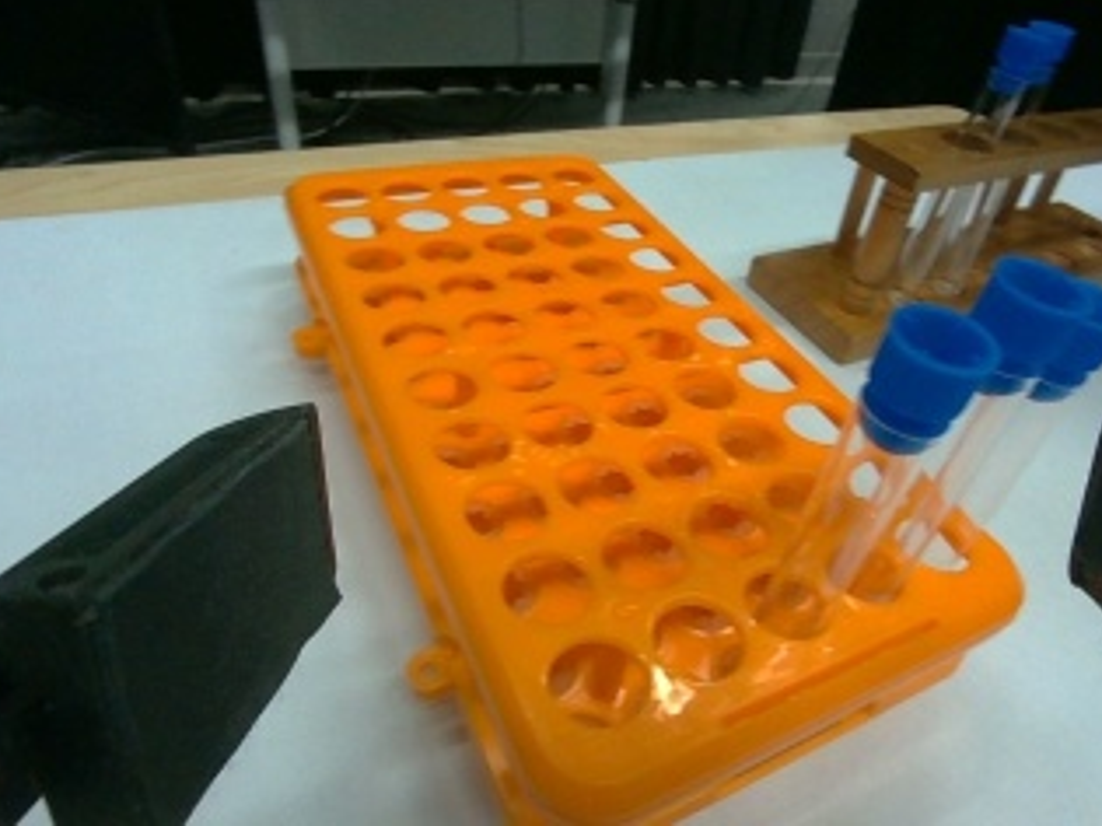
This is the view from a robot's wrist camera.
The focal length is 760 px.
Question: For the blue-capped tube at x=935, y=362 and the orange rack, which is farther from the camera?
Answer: orange rack

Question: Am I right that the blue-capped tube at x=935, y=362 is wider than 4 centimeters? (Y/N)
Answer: N

